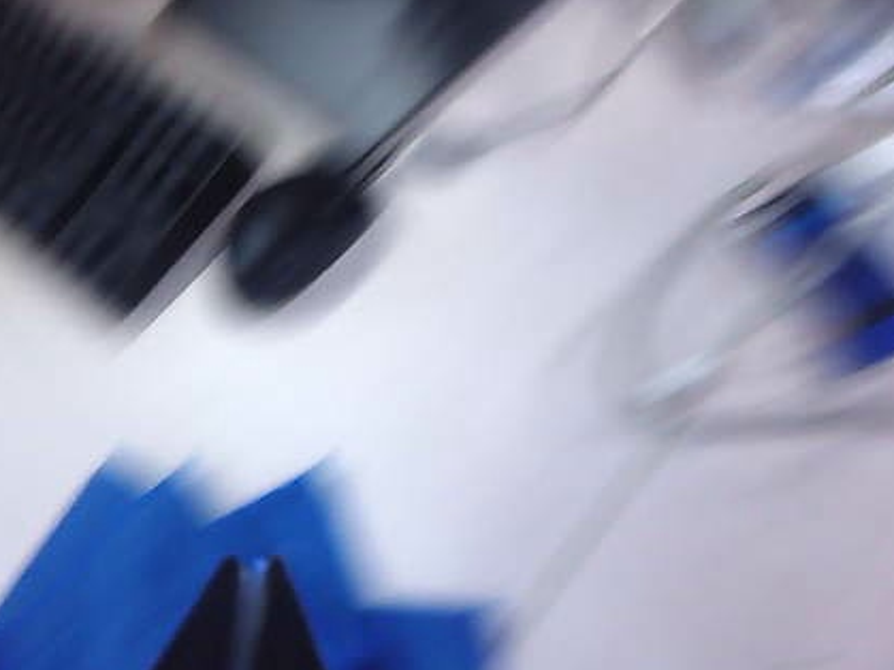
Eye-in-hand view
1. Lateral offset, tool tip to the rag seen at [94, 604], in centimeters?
left: 11.8 centimeters
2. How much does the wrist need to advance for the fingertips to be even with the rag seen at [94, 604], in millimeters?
240 millimeters
